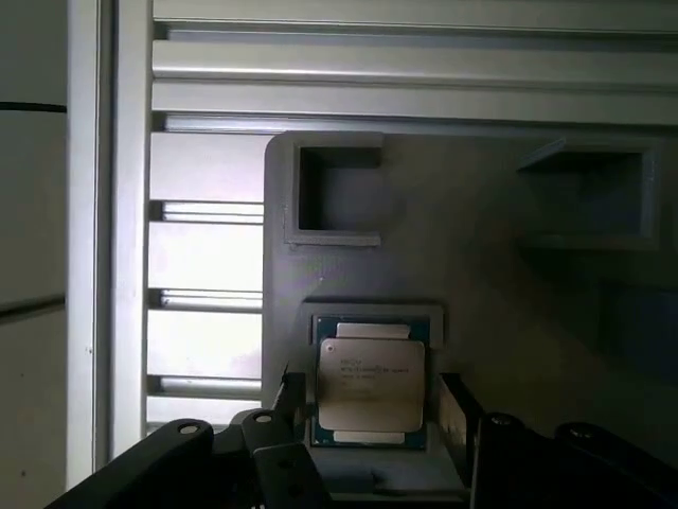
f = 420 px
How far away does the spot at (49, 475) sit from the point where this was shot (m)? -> 1.047 metres, roughly.
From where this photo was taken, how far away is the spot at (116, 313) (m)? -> About 0.189 metres from the camera.
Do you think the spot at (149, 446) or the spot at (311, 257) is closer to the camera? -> That would be the spot at (149, 446).
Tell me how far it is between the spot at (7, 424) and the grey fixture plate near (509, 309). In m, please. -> I get 1.308 metres.
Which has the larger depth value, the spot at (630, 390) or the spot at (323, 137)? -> That's the spot at (630, 390).
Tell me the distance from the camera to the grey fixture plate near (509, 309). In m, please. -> That's 0.178 metres.
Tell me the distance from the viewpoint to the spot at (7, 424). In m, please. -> Somewhere near 1.038 metres.
